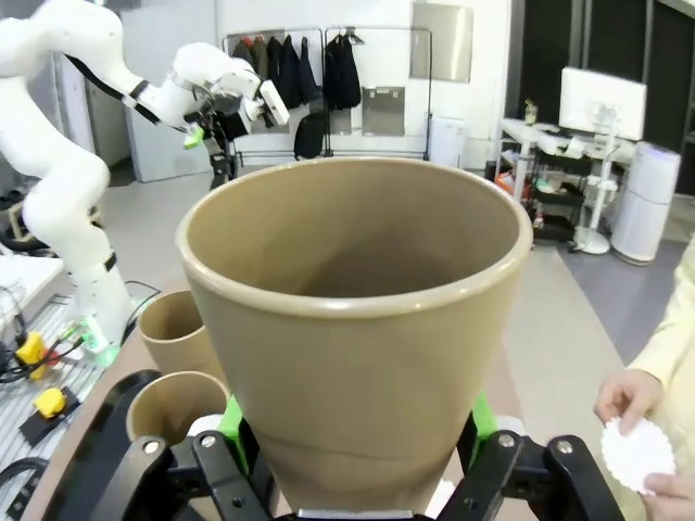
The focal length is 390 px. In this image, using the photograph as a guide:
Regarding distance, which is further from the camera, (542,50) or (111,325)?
(542,50)

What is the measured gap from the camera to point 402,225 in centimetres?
12.3

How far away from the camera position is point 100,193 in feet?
2.231

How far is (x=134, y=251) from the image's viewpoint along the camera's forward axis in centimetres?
259.4

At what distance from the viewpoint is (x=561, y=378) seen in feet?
5.122

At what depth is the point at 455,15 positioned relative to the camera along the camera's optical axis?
3046 millimetres

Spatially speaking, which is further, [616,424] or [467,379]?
[616,424]

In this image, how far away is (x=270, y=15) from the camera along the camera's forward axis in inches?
123.84

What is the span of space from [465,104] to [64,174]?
371.4 cm

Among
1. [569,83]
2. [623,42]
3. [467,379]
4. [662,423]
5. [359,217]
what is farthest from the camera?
[623,42]

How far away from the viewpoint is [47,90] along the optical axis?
2369 mm

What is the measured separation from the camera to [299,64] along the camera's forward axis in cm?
326.7

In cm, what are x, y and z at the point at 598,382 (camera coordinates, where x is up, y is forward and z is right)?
(-50.4, 150.6, 115.5)

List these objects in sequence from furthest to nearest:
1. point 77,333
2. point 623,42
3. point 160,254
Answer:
point 623,42 → point 160,254 → point 77,333

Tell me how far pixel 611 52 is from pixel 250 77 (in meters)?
4.261

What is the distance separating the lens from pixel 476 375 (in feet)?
0.269

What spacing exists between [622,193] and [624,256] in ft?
1.538

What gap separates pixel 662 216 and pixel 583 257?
696 mm

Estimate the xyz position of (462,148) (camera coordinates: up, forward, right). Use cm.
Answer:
(122.3, 359.5, 111.0)

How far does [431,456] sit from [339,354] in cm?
5.2

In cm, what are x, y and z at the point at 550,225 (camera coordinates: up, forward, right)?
(34.5, 254.9, 144.5)

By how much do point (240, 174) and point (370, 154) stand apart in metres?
1.371

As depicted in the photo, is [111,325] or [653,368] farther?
[111,325]
